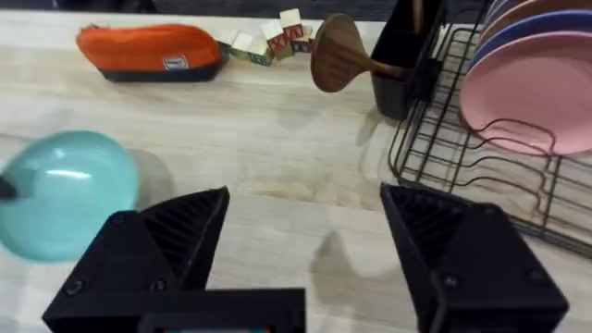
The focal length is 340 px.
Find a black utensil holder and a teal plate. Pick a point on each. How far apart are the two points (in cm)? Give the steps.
Black utensil holder: pixel (403, 49), depth ≈ 43.1 cm
Teal plate: pixel (70, 175), depth ≈ 44.6 cm
Offset across the image ≈ 46.4 cm
Depth offset = 44.6 - 43.1 = 1.5 cm
Total distance = sqrt(offset across the image^2 + depth offset^2) = sqrt(46.4^2 + 1.5^2) = 46.4 cm
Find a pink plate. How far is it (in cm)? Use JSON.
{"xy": [527, 86], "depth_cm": 38.8}
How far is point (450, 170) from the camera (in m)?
0.454
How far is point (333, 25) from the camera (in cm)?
29.9
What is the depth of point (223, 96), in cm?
55.7
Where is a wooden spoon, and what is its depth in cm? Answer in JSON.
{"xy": [339, 59], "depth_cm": 32.8}
